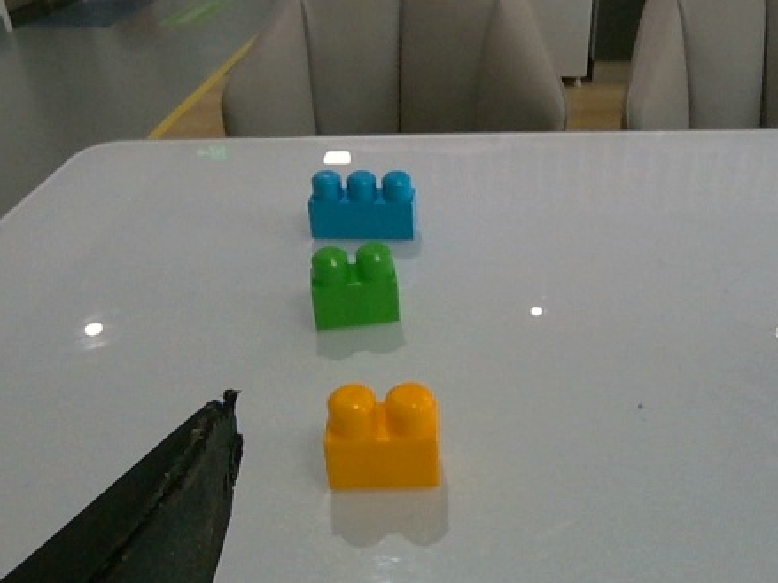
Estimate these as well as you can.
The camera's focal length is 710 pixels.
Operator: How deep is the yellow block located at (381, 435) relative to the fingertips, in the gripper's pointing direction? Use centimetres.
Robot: 20.1
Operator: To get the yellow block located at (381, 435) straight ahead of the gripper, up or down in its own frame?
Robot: down
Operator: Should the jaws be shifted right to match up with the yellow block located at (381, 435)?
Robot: nope
